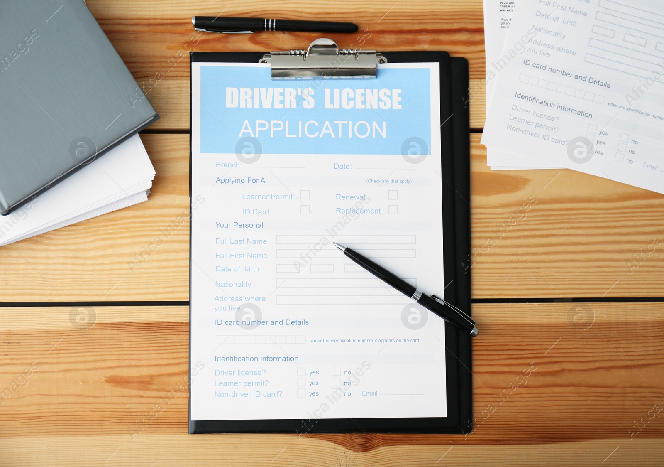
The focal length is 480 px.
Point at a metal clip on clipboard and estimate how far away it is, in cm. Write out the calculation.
Pixel: (323, 62)
Edges: (258, 62), (386, 60)
Size in the image = sqrt((386 - 258)^2 + (62 - 60)^2) = 128 px
Actual size: about 10.7 cm
Distance = focal length * actual size / size in the image = 480 * 10.7 / 128 = 40.1 cm
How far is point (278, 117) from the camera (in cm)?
40.5
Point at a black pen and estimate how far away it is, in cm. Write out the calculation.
Pixel: (267, 25)
Edges: (191, 21), (356, 28)
Size in the image = sqrt((356 - 191)^2 + (28 - 21)^2) = 165 px
Actual size: about 13.9 cm
Distance = focal length * actual size / size in the image = 480 * 13.9 / 165 = 40.4 cm
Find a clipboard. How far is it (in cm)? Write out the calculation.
Pixel: (451, 228)
Edges: (385, 52), (401, 430)
Size in the image = sqrt((401 - 385)^2 + (430 - 52)^2) = 378 px
Actual size: about 31.6 cm
Distance = focal length * actual size / size in the image = 480 * 31.6 / 378 = 40.1 cm
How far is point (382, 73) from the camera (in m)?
0.410
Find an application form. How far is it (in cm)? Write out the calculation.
Pixel: (291, 256)
Edges: (304, 430), (315, 81)
Size in the image = sqrt((315 - 304)^2 + (430 - 81)^2) = 349 px
Actual size: about 28.7 cm
Distance = focal length * actual size / size in the image = 480 * 28.7 / 349 = 39.5 cm
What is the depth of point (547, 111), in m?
0.413
